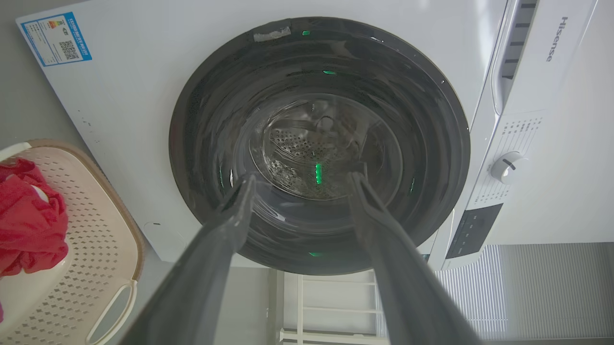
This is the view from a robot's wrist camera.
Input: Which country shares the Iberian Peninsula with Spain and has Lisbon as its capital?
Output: The country is Portugal.
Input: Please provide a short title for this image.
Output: Robotic Gripper Facing a Washing Machine
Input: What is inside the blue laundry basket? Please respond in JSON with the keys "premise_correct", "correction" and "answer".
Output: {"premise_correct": false, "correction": "The basket is beige or off-white, not blue.", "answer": "Mainly red fabric"}
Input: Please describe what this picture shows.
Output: The picture, which appears turned on its side, shows a front-loading appliance with a large round dark door, a basket holding fabric nearby, and two gripper fingers in the foreground.
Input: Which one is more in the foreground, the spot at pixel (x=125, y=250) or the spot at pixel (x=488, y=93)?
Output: The spot at pixel (x=488, y=93).
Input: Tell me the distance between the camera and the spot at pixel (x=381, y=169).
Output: 17 in.
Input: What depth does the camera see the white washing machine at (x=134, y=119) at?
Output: 16 in.
